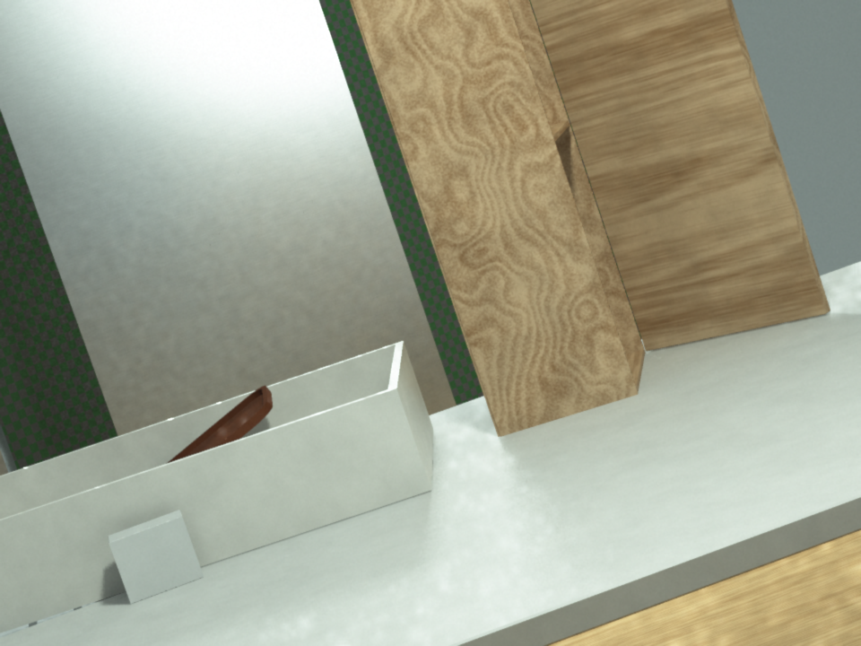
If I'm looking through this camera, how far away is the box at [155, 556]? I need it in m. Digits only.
2.38

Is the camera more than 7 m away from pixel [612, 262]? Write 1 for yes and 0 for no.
0

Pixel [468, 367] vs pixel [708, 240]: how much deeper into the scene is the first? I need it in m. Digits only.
3.96

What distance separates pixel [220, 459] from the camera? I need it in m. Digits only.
2.43

